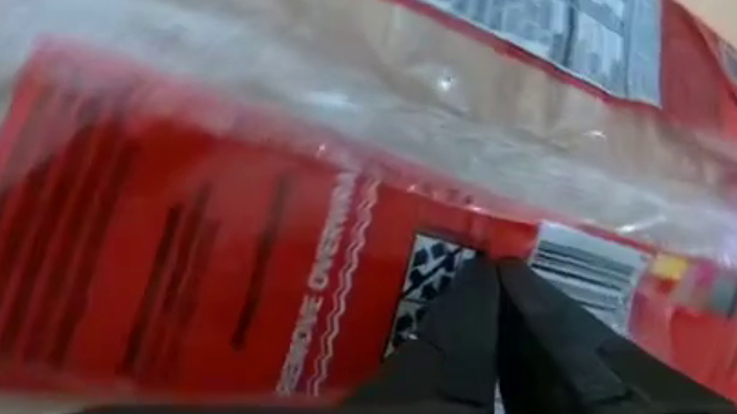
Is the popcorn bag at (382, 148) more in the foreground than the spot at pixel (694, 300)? Yes
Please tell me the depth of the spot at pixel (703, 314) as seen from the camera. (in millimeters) 118 mm
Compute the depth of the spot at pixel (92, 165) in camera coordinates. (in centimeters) 8.0 cm
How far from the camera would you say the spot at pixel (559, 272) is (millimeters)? 106 mm
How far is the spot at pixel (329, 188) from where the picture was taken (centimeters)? 9.1 cm
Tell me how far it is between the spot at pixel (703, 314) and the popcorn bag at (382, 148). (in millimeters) 79 mm
